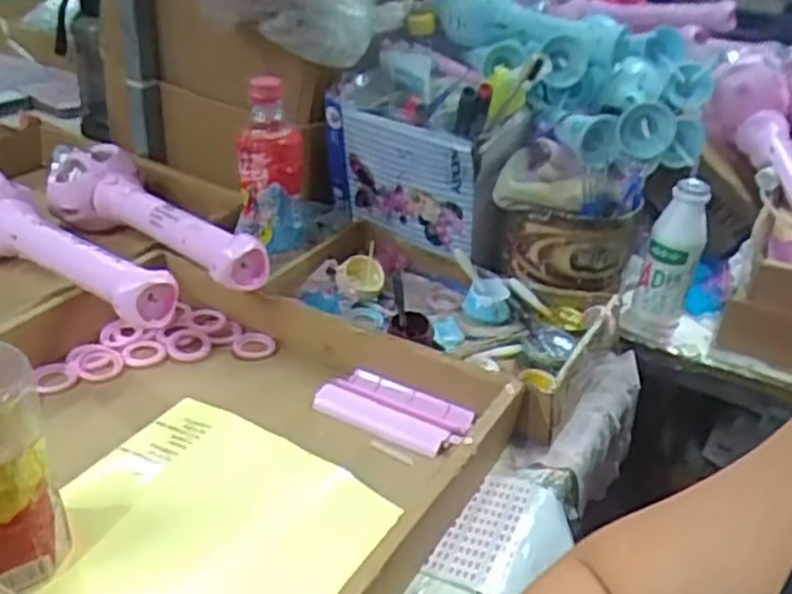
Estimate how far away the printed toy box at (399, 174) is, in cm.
82.5
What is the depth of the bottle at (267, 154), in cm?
77.1
